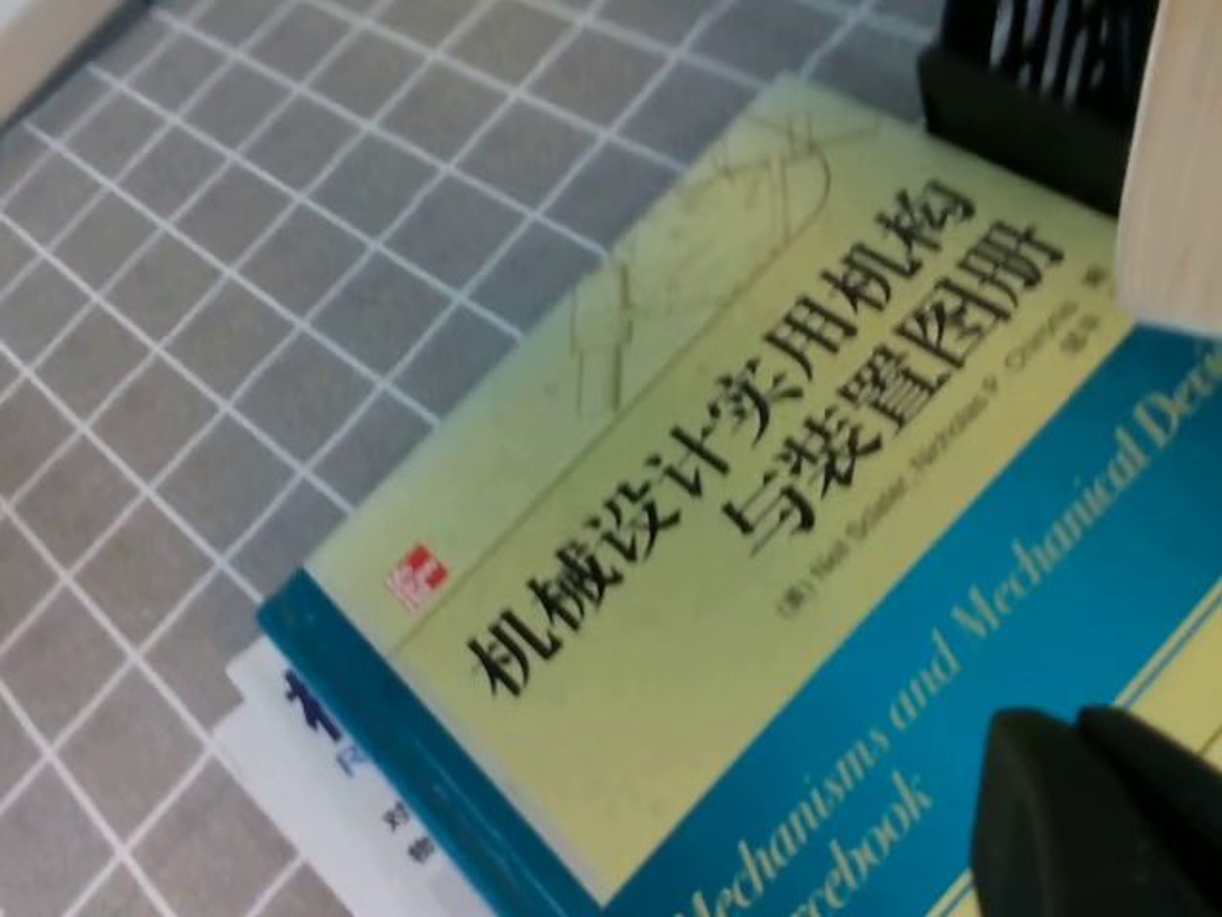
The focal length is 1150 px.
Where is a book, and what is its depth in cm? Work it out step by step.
Pixel: (316, 784)
Edge pixels: (294, 843), (379, 772)
Apparent span = √((379 − 294)² + (843 − 772)²) = 111 px
Real span ≈ 2.4 cm
Distance from the camera = focal length × real span ÷ apparent span = 1150 × 2.4 ÷ 111 = 24.9 cm
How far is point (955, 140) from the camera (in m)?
0.261
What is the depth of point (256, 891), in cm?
24.8
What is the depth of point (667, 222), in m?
0.277
